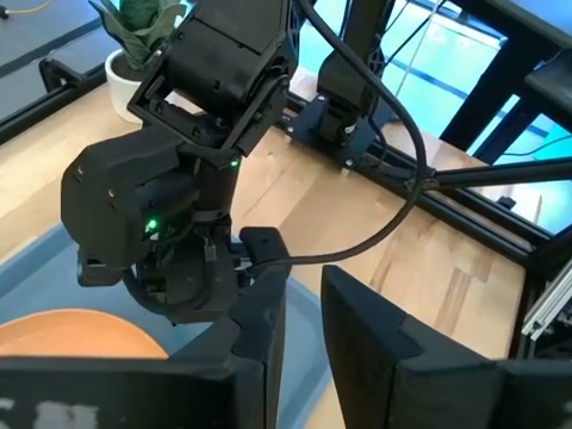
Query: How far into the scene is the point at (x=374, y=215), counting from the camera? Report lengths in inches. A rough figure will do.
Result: 23 inches
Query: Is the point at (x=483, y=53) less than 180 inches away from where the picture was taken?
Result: yes
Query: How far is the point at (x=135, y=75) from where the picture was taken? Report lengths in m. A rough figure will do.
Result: 0.56 meters
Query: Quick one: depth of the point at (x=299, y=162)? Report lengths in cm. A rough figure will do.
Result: 62 centimeters
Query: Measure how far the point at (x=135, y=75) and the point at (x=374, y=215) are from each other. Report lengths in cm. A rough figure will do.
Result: 41 centimeters
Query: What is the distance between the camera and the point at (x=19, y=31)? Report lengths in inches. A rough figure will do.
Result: 79 inches
